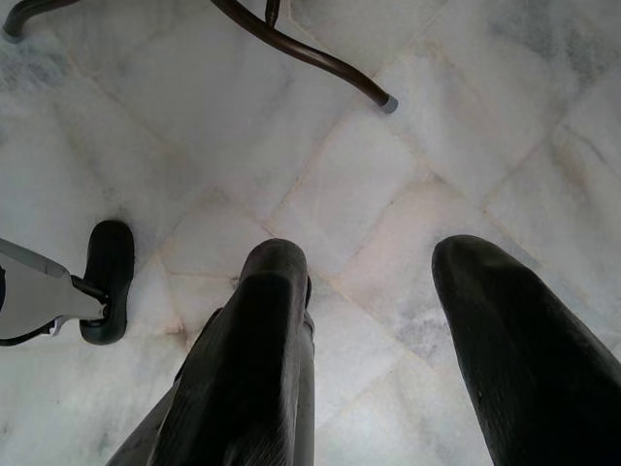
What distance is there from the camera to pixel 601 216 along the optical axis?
643 mm

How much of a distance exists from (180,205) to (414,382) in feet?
1.547

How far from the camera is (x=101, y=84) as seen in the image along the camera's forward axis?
61.4cm

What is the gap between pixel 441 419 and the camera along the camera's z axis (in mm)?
631

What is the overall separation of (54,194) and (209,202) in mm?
245

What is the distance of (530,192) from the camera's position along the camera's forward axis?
64.0 cm

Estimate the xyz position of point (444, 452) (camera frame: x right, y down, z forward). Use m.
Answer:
(0.216, 0.361, 0.630)

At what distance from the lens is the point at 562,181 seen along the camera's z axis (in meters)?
0.641

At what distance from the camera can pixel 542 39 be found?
0.635 m

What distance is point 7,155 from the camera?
24.30 inches

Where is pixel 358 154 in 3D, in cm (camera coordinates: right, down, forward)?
(7.6, -12.0, 63.0)

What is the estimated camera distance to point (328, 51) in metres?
0.628

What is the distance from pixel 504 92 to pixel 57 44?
71.4cm

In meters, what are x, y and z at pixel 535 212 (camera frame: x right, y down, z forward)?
(0.368, -0.029, 0.641)

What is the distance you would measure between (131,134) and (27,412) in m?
0.471

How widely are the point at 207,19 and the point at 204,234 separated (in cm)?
33.9

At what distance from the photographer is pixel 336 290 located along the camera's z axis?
63.3 cm

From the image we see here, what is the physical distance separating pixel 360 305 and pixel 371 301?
1.8cm
